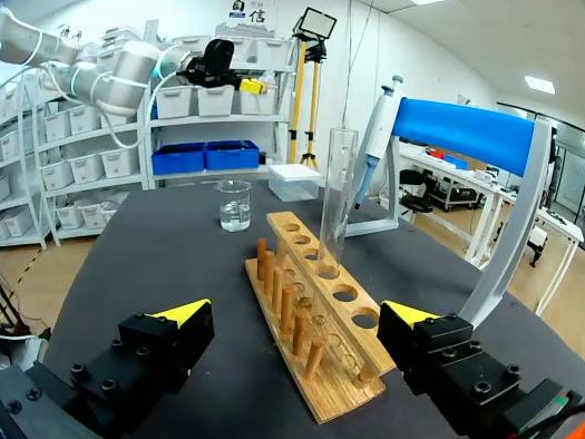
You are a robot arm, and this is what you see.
Q1. I want to know how far the spot at <396, 162> is from the camera. Give it in centimeters. Answer in a sentence.
A1. The depth is 40.9 centimeters.

Q2. I want to know how far the spot at <366, 237> is from the camera. Give it in centimeters. Answer in a sentence.
A2. The depth is 44.1 centimeters.

Q3. I want to know how far the spot at <428, 293> is from the camera. Give it in centimeters. Answer in a sentence.
A3. The depth is 29.4 centimeters.

Q4. I want to know how far the spot at <386, 245> is from the camera. Give it in centimeters. Answer in a sentence.
A4. The depth is 41.8 centimeters.

Q5. I want to know how far the spot at <327, 84> is from the camera. Give it in centimeters. Answer in a sentence.
A5. The depth is 225.0 centimeters.

Q6. I want to know how far the spot at <208, 240> is from the camera. Give it in centimeters. Answer in a sentence.
A6. The depth is 40.6 centimeters.

Q7. I need the actual distance from the spot at <386, 245> to the spot at <327, 84>, not the on-screen one. Give it in centimeters. Tell me briefly.
A7. approx 239.4 centimeters

Q8. Please report the distance between the lens and the spot at <333, 126>. Give it in centimeters. Tell me briefly.
A8. 249.8 centimeters.

